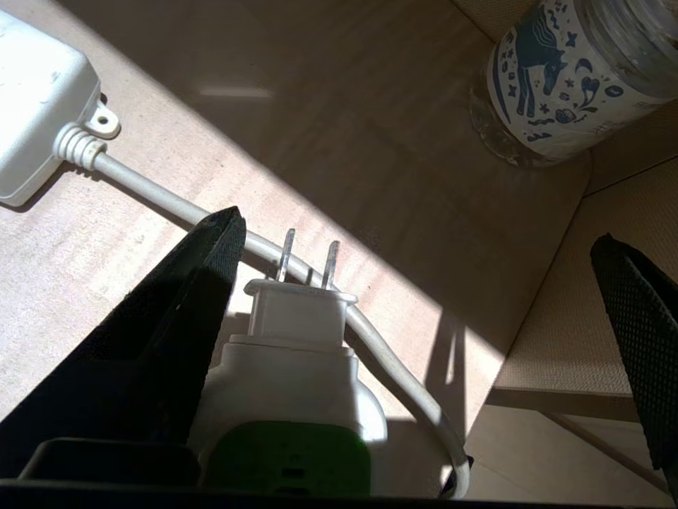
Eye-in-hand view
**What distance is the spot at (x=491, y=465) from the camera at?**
Depth: 98.2 centimetres.

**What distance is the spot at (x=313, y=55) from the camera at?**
Depth: 22.6 centimetres.

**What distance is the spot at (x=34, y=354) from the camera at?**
Depth: 16.3 centimetres.

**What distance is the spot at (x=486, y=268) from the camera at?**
Depth: 22.6 centimetres.

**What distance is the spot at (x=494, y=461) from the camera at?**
Depth: 98.7 centimetres.

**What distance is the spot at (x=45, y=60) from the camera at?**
Depth: 15.5 centimetres.

